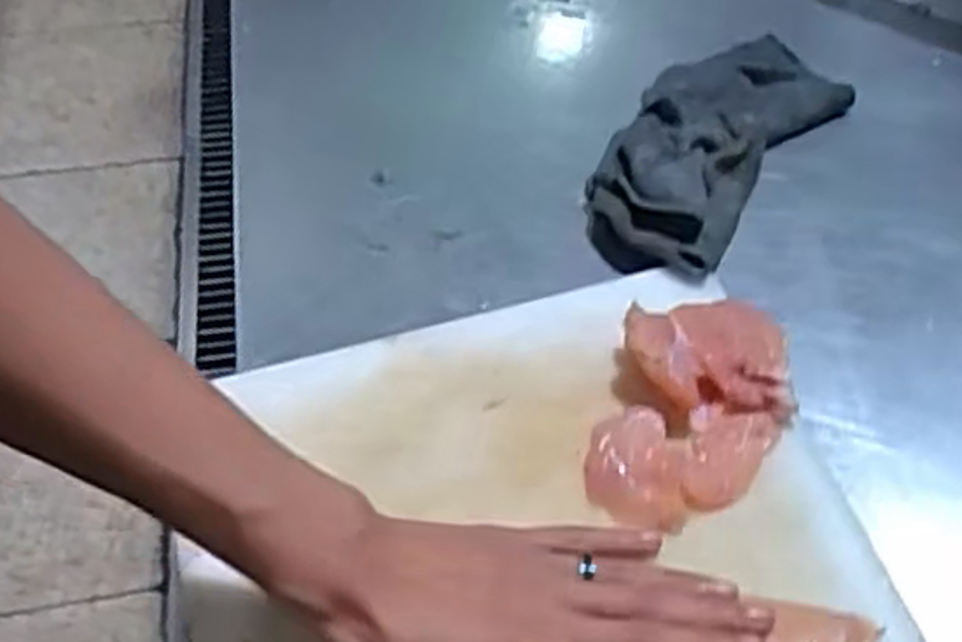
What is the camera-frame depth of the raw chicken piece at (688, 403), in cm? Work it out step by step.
Edges: (678, 305), (677, 531)
Actual span across the view ≈ 11.1 cm
Apparent span = √((678 − 677)² + (531 − 305)²) = 226 px
Focal length ≈ 1100 px
Depth = focal length × actual span ÷ apparent span = 1100 × 11.1 ÷ 226 = 54.0 cm
